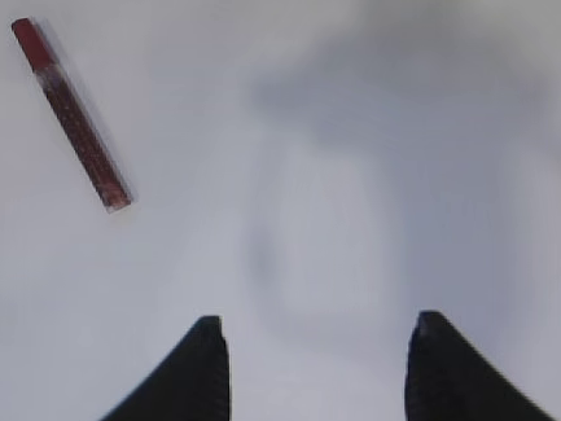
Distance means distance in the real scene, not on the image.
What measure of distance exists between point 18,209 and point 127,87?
100 mm

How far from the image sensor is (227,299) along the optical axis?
385mm

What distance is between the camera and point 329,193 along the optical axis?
14.97 inches

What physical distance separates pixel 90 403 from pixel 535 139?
308mm

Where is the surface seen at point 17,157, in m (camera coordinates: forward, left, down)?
(0.403, 0.161, -0.033)

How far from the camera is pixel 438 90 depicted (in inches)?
14.77

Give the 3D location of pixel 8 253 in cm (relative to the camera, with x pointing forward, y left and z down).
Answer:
(40.1, 16.5, 2.6)

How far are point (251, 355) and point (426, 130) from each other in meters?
0.170

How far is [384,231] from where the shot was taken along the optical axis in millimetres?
376

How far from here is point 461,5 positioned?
1.233 feet

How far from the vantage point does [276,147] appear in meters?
0.385

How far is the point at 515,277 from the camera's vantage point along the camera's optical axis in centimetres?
36.6

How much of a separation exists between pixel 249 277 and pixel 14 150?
164mm

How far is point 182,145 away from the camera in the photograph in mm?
392
